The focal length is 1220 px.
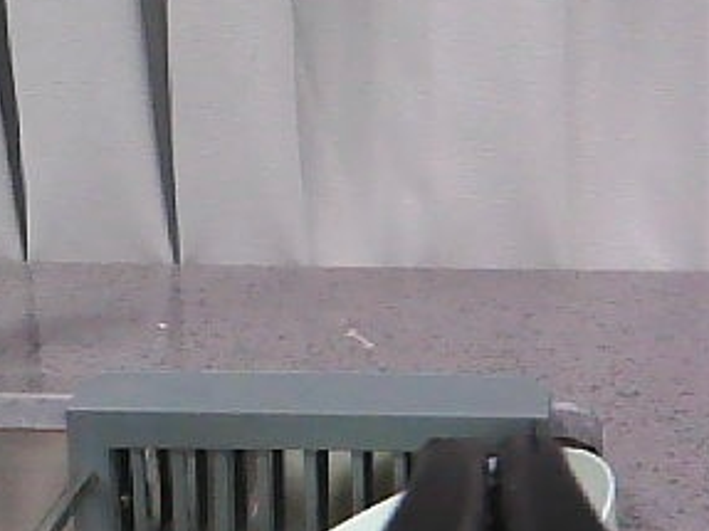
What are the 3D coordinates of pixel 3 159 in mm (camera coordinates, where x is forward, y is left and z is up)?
(680, 185, 57)

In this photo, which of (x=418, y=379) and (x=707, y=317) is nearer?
(x=418, y=379)

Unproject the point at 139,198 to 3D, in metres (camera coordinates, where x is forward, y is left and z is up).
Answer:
(0.674, 0.114, 0.036)

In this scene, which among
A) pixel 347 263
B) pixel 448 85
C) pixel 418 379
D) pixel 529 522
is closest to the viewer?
pixel 529 522

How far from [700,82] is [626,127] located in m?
0.045

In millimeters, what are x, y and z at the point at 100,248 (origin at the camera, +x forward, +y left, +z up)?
(687, 137, 10)

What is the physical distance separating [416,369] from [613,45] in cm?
20.9

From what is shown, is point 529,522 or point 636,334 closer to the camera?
point 529,522

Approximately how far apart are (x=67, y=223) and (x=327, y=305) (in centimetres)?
16.3

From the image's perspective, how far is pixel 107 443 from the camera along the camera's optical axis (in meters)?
0.507

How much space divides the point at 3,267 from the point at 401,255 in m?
0.212

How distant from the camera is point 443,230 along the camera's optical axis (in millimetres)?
659

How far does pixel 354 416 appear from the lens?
48.9 cm

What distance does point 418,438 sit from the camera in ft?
1.606

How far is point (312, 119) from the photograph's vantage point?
25.87 inches

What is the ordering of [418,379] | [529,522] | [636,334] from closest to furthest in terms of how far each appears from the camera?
[529,522] < [418,379] < [636,334]

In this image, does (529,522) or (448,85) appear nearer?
(529,522)

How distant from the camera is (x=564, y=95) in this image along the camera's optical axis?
2.050 feet

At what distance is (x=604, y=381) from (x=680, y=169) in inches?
6.68

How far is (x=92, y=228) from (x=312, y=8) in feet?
0.558

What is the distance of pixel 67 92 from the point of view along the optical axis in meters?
0.659

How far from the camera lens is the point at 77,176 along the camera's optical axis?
26.55 inches

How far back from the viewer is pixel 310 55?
2.124ft
